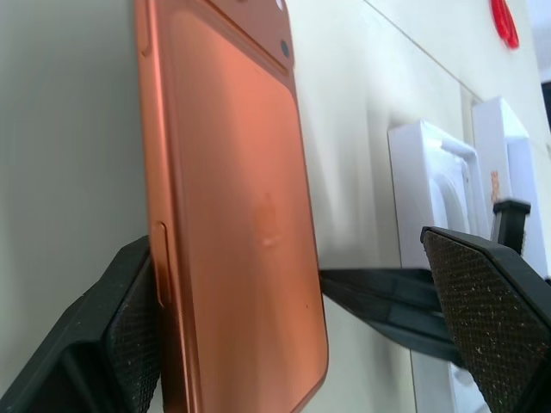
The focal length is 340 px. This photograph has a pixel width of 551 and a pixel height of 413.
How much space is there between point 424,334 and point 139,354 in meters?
0.105

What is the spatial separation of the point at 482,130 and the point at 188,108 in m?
0.326

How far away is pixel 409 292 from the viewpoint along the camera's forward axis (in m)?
0.132

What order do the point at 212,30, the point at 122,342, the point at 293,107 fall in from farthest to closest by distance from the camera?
1. the point at 293,107
2. the point at 212,30
3. the point at 122,342

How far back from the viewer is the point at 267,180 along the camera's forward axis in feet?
0.366

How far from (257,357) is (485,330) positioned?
0.182ft

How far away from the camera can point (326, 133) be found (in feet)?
0.591

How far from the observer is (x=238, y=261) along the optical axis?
0.293ft

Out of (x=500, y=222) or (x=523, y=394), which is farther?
(x=500, y=222)

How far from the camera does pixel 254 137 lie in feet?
0.356

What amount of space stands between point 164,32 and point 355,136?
145 millimetres

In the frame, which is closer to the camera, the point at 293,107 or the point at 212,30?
the point at 212,30

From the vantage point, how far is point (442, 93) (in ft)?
0.982

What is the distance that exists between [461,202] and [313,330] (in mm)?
197

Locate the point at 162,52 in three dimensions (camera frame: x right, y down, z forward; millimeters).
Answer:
(-25, -34, 74)

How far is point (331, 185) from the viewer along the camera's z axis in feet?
0.584

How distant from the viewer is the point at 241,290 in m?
0.089

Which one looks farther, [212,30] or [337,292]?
[337,292]

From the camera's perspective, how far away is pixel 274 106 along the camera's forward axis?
0.123m

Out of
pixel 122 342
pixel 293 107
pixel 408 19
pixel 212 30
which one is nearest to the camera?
pixel 122 342

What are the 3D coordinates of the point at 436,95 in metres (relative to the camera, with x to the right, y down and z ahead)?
(0.140, -0.097, 0.290)

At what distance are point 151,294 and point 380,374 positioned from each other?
159 millimetres

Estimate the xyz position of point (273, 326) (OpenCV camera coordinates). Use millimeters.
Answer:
(0, 36, 103)
